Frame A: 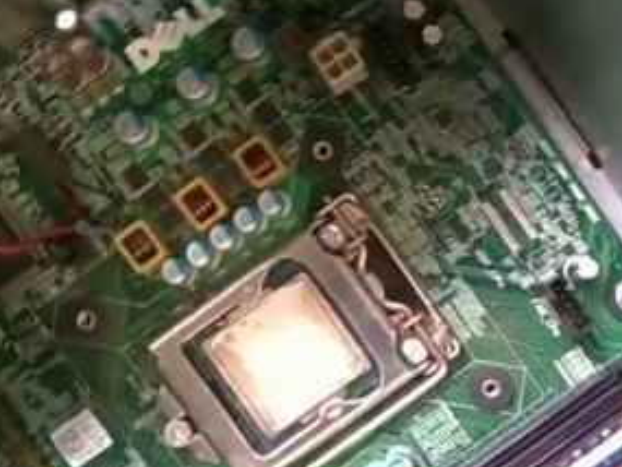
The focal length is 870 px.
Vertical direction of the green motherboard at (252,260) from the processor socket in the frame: up
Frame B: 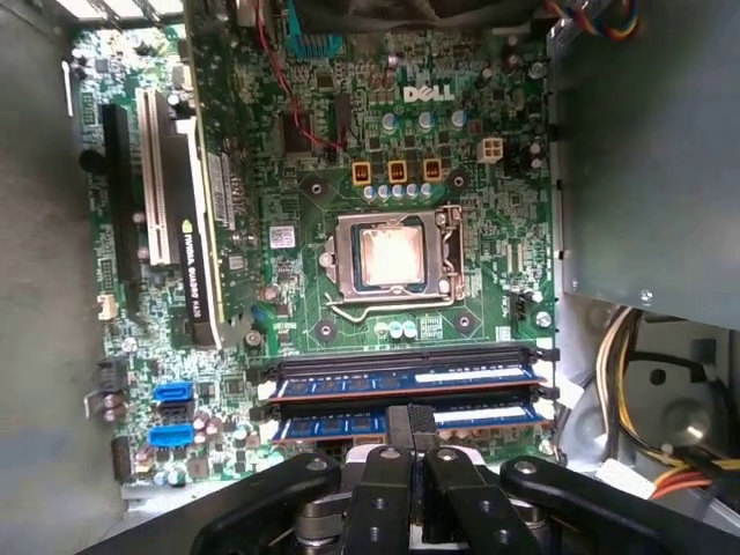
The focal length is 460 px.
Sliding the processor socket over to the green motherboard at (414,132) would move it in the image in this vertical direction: up.
